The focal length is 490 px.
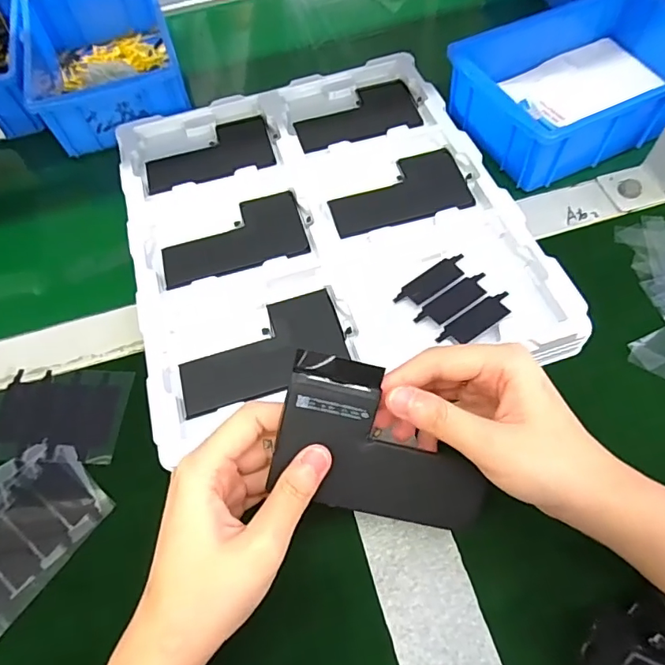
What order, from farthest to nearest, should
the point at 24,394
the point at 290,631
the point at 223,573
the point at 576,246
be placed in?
the point at 576,246
the point at 24,394
the point at 290,631
the point at 223,573

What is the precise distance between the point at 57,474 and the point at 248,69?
1064 mm

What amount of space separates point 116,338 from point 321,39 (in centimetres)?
96.6

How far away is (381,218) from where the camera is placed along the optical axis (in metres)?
0.36

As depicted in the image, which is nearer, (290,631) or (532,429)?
(532,429)

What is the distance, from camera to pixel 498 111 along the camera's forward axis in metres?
0.39

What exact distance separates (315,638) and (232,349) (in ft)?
0.56

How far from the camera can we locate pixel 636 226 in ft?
1.24

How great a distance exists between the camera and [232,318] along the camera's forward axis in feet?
1.08

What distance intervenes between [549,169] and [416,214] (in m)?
0.12

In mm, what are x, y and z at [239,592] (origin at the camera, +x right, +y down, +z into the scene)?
(-38, 106, 201)

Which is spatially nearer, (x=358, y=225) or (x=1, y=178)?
(x=358, y=225)

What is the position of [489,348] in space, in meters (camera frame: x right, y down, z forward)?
(0.075, 0.007, 0.234)

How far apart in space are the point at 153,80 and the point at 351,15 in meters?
0.76

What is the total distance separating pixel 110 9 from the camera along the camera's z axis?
0.52 m

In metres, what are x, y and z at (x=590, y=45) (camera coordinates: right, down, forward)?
(0.244, -0.272, 0.466)

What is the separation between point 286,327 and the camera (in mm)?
325

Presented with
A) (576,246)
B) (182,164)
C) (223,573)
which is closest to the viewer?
(223,573)

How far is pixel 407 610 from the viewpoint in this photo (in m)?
0.26

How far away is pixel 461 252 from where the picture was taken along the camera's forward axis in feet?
1.13

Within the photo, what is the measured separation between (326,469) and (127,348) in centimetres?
19.6

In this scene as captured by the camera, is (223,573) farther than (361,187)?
No

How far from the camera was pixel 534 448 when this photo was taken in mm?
219
